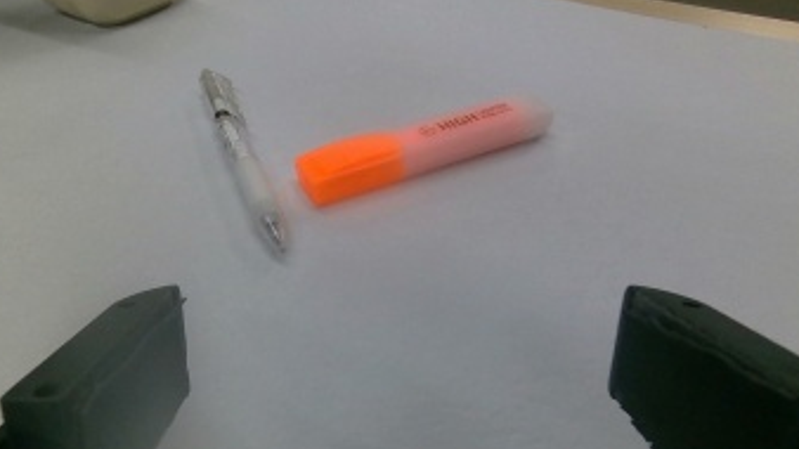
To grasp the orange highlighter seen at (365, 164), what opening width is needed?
Looks like 2.1 centimeters.
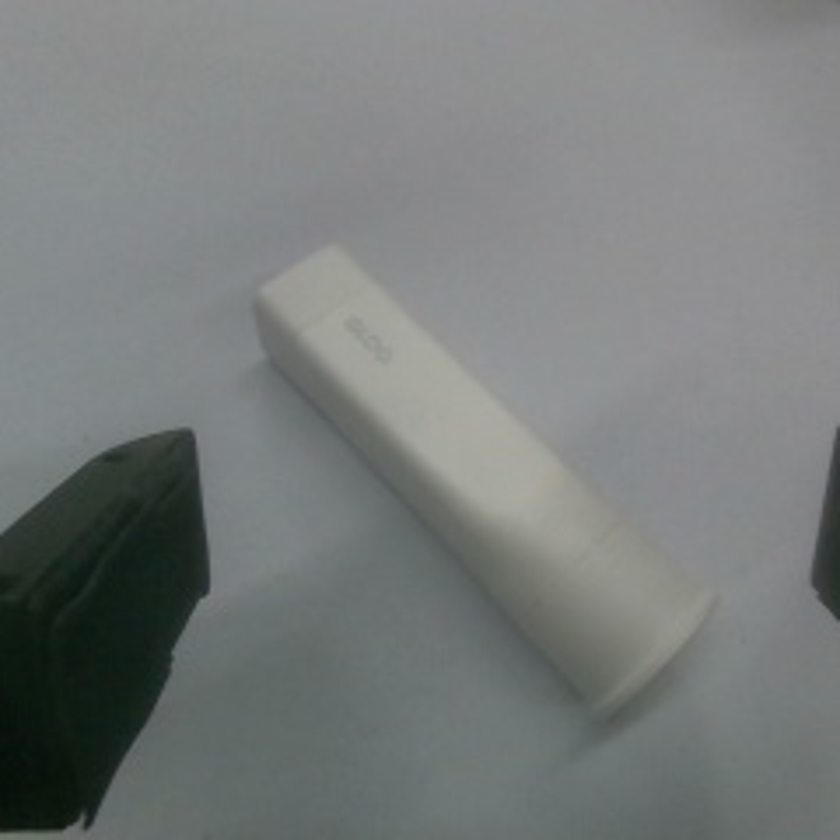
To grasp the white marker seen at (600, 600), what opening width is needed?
Looks like 2.3 centimeters.
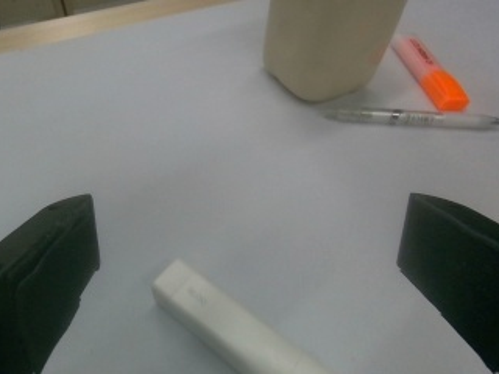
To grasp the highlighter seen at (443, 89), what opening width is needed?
Looks like 2.3 centimeters.
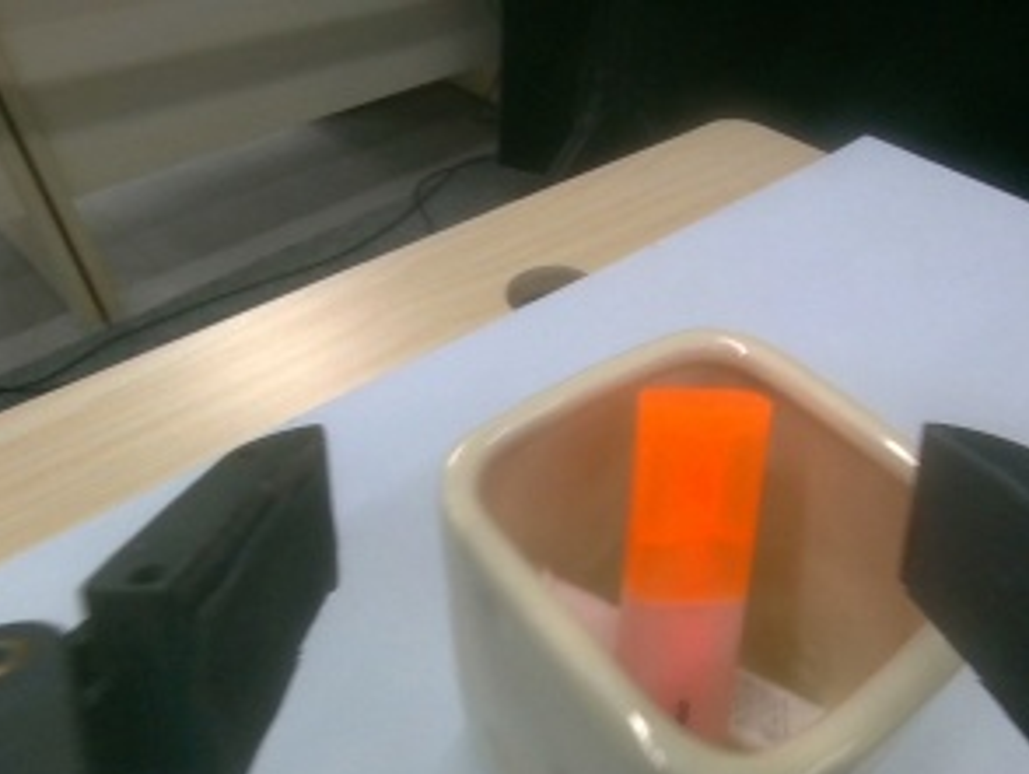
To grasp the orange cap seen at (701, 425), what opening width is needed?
Looks like 2.2 centimeters.
